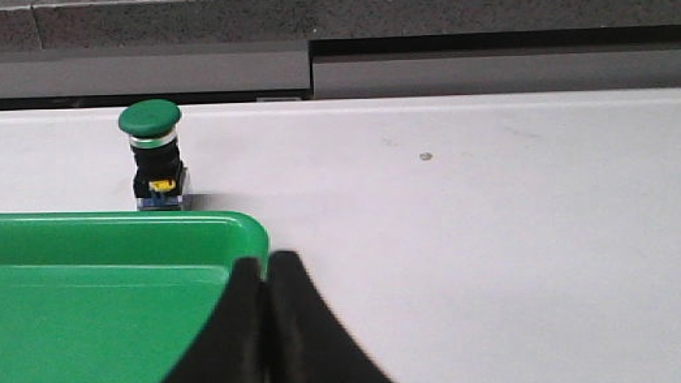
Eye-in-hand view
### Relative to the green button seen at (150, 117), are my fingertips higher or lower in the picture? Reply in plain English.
The fingertips are lower in the picture.

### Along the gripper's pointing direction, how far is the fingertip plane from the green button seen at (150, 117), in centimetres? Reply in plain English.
Measured along the approach axis, the fingertips are short of the green button seen at (150, 117) by 27 centimetres.

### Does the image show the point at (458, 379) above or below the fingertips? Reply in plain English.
The point at (458, 379) appears below the fingertips in the image.

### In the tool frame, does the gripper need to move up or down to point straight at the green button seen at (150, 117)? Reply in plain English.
In gripper coordinates, pointing straight at the green button seen at (150, 117) requires the gripper to move down.

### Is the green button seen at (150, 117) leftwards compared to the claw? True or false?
true

